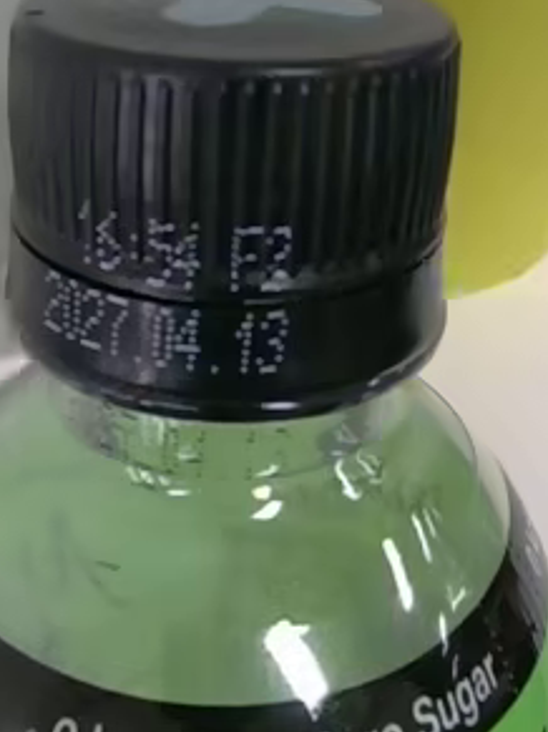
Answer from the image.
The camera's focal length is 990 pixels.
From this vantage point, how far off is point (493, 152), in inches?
14.3 inches

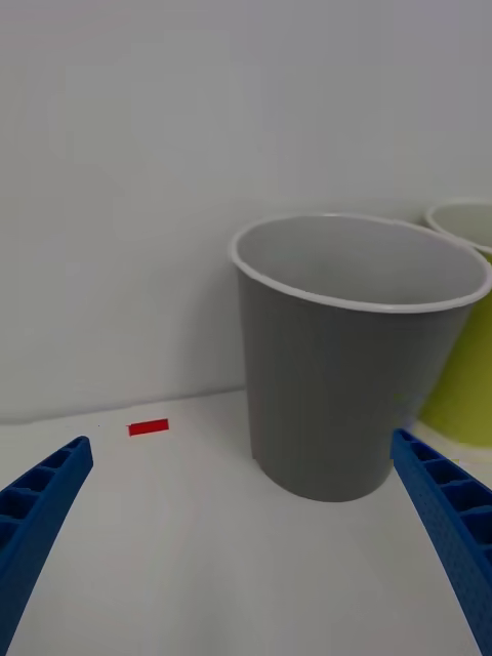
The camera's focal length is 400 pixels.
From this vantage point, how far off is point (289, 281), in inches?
16.6 inches

